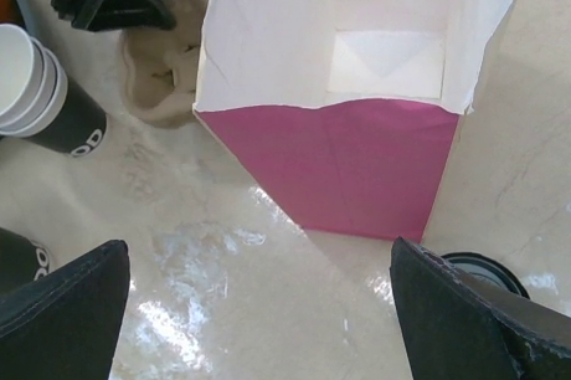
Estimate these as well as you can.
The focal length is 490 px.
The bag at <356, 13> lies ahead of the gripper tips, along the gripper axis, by 13.7 inches.
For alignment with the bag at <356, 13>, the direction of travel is right.
